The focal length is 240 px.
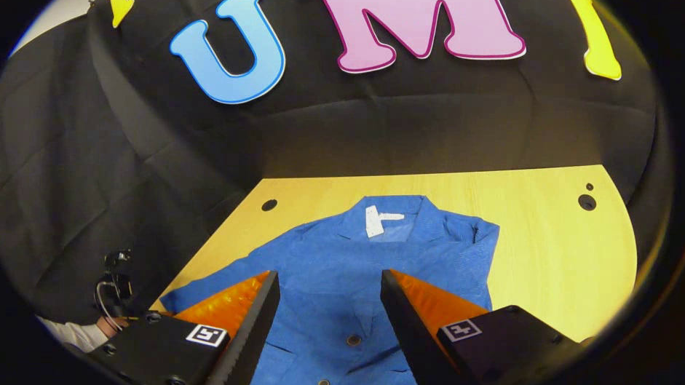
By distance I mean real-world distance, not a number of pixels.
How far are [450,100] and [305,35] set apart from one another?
0.32 meters

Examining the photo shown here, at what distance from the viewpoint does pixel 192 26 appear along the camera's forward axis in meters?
0.34

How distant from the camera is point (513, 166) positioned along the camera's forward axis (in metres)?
0.47

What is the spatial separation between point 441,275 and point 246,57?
0.63m

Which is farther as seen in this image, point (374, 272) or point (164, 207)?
point (164, 207)

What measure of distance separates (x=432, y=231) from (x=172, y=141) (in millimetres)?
915

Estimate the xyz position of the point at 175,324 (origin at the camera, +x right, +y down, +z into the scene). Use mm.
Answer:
(-64, 63, 61)

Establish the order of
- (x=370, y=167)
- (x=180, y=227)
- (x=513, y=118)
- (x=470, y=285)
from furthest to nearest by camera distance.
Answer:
(x=180, y=227)
(x=370, y=167)
(x=513, y=118)
(x=470, y=285)

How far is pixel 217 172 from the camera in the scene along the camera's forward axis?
849mm

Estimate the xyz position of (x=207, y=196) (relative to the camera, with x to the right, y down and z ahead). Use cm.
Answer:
(-56.8, 3.0, 87.4)

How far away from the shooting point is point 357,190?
622 mm

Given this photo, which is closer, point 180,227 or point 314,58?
point 314,58

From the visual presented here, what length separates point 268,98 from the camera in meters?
0.51

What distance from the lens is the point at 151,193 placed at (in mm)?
654

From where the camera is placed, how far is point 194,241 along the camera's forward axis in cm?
84.0

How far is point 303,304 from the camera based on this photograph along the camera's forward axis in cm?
37.1

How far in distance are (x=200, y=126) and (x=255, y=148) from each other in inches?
8.46

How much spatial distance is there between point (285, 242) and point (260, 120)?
369 mm

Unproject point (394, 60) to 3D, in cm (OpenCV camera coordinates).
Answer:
(10.3, -27.2, 35.8)

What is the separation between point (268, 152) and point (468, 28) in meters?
0.64

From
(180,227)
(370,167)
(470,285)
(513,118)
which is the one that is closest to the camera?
(470,285)

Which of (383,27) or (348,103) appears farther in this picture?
(348,103)

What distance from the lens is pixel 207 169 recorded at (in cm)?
82.8
